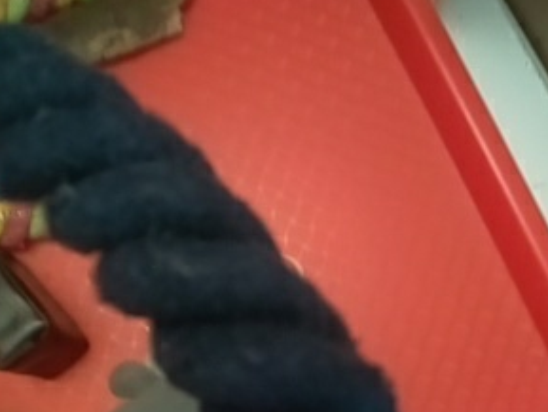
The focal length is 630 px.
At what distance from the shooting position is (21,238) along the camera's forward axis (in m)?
0.243

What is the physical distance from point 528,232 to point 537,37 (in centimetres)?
9.5

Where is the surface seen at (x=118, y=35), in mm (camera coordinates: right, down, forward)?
(-62, -68, 267)

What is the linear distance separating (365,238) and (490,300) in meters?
0.057

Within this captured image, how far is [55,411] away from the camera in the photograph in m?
0.237

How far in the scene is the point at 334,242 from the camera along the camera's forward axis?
0.832 feet

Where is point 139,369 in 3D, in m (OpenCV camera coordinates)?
(-0.052, 0.062, 0.240)

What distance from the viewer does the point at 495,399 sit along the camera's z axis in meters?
0.236

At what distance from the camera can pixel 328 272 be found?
25.0 centimetres

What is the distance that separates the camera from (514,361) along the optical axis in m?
0.239

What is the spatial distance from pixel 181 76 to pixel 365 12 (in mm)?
83

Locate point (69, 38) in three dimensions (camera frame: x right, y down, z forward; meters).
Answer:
(-0.080, -0.065, 0.263)

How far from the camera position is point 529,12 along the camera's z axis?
10.80 inches

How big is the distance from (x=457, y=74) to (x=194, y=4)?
11.4 centimetres

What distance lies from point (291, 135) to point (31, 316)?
122mm

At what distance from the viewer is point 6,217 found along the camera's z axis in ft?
0.784

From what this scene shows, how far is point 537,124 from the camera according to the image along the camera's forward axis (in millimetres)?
272

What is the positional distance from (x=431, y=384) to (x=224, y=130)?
13.3 centimetres
